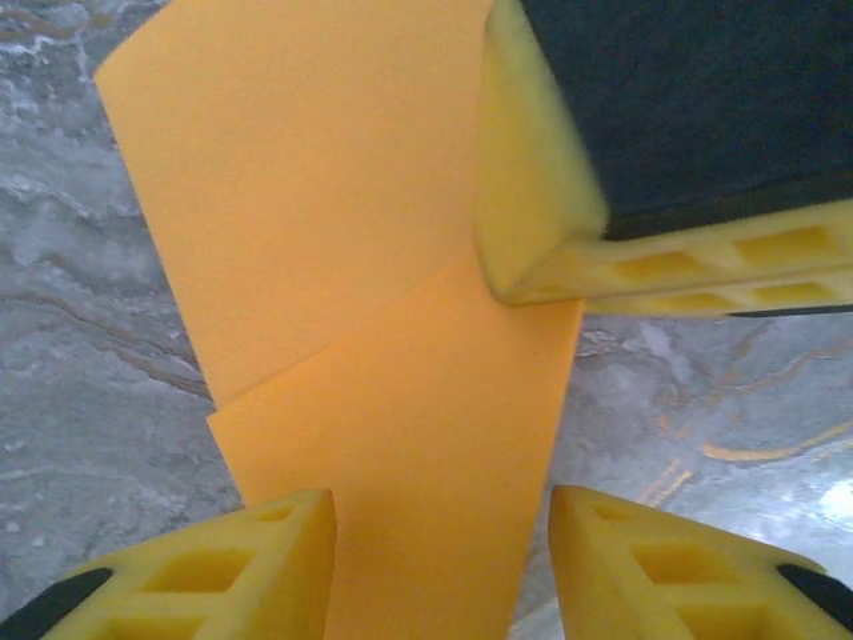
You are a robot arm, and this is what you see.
sideways and vertical correction to aim the gripper at the orange-yellow paper @ (424,416)? Use centimetres. 0.3 centimeters to the left, then 1.4 centimeters up
In gripper-forward terms, how far away is the orange-yellow paper @ (424,416) from the tips? Use centimetres. 1.1 centimeters
